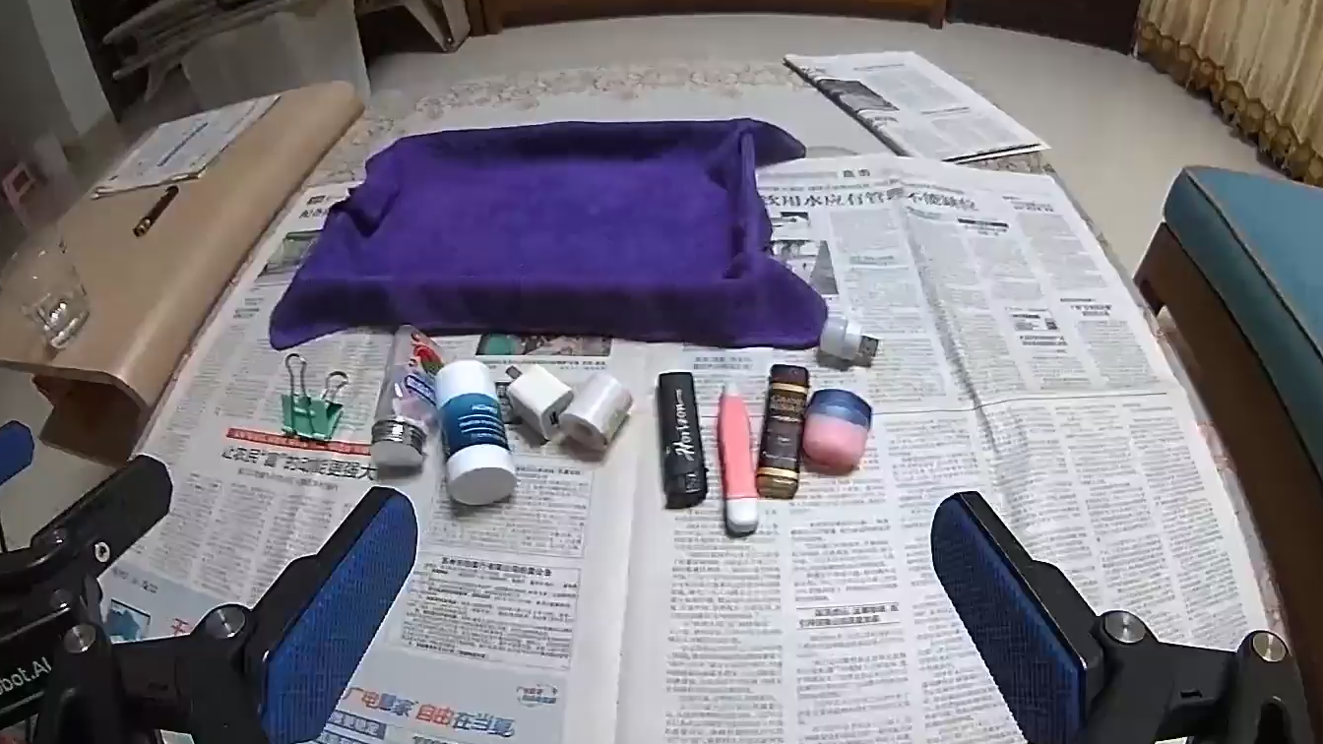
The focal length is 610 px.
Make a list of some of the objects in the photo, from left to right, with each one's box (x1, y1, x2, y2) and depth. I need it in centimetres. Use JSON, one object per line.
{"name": "newspaper", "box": [93, 94, 278, 197], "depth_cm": 57.1}
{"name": "purple towel", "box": [270, 119, 826, 348], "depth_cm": 44.6}
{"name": "green binder clip", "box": [282, 352, 348, 442], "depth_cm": 34.0}
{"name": "white bottle", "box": [435, 359, 516, 506], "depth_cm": 27.9}
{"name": "white charger", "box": [505, 364, 575, 441], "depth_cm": 31.8}
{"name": "white charger", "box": [558, 372, 633, 452], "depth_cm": 31.2}
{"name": "pink tube", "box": [718, 386, 758, 535], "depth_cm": 31.2}
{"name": "black and gold tube", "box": [756, 364, 809, 499], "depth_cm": 29.8}
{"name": "newspaper", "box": [785, 52, 1048, 162], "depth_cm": 60.2}

